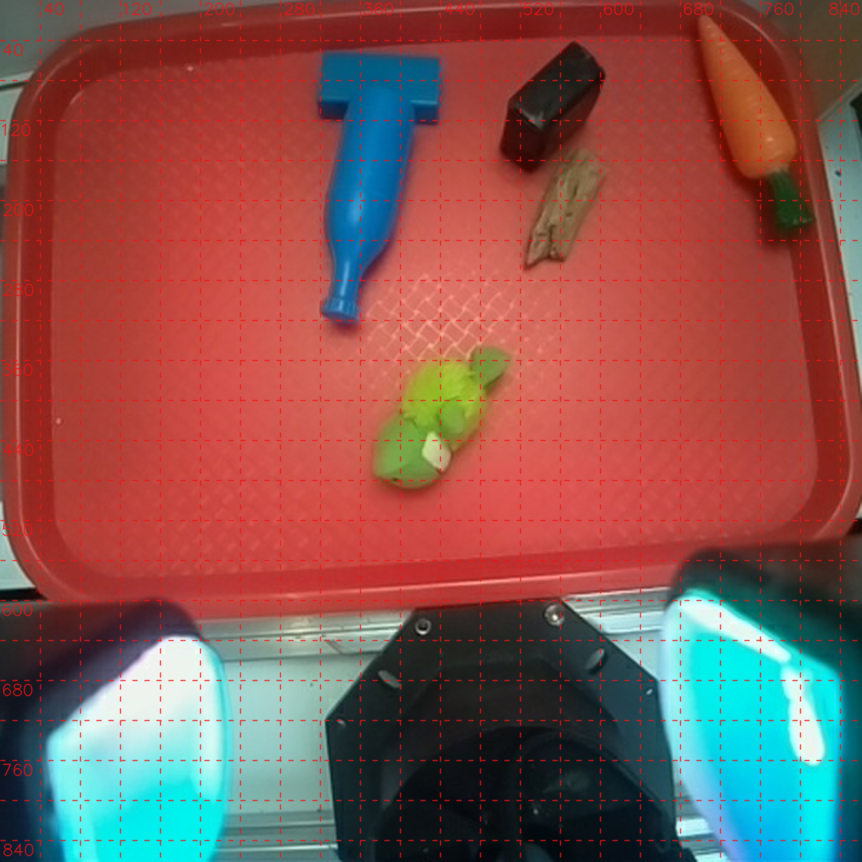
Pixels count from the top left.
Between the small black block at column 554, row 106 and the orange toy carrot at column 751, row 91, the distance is 11 centimetres.
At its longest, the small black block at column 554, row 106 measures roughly 6 centimetres.
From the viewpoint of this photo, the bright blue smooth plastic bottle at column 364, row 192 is 28 centimetres away.
